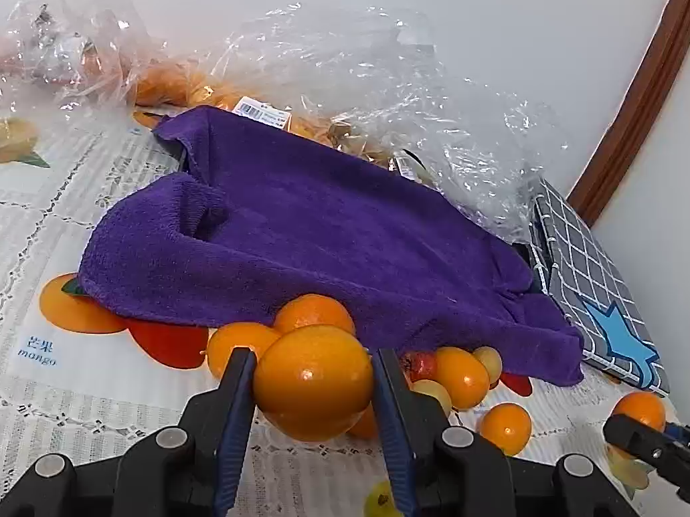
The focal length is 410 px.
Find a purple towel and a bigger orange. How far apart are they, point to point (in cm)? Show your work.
Purple towel: at (269, 217), depth ≈ 29.9 cm
Bigger orange: at (313, 377), depth ≈ 10.0 cm
Gap in the image plane ≈ 6.6 cm
Depth gap = 29.9 − 10.0 = 19.9 cm
Straight-line distance = √(gap in the image plane² + depth gap²) = √(6.6² + 19.9²) = 21.0 cm
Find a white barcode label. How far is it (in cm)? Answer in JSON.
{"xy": [269, 112], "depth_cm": 41.7}
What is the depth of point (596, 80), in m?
0.571
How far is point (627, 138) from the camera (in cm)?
60.5
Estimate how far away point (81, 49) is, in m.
0.279
